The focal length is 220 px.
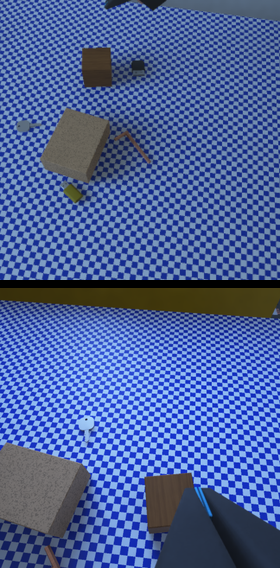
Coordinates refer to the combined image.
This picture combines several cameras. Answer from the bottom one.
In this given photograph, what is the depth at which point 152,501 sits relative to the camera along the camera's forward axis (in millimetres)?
234

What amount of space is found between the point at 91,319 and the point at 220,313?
1.082 feet

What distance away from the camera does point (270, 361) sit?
0.399 metres

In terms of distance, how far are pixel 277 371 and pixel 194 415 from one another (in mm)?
187

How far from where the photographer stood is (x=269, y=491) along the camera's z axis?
281mm

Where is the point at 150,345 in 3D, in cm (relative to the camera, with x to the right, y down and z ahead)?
(2.2, -16.2, 43.7)

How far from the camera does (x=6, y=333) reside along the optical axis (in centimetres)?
47.7

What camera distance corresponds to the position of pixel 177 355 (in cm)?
42.0

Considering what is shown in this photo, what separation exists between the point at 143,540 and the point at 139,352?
325mm

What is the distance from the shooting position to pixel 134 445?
328 mm

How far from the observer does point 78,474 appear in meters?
0.270

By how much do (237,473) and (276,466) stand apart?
0.057 m

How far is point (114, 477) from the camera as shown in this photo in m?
0.305

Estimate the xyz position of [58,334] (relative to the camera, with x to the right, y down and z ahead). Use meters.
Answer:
(-0.165, -0.190, 0.468)
